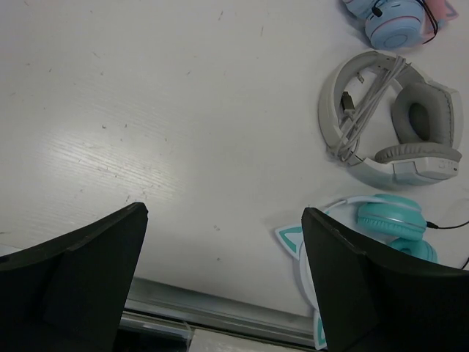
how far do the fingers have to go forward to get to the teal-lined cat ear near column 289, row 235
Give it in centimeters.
Around 11 centimeters forward.

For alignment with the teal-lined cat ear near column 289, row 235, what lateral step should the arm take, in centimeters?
Around 8 centimeters to the right.

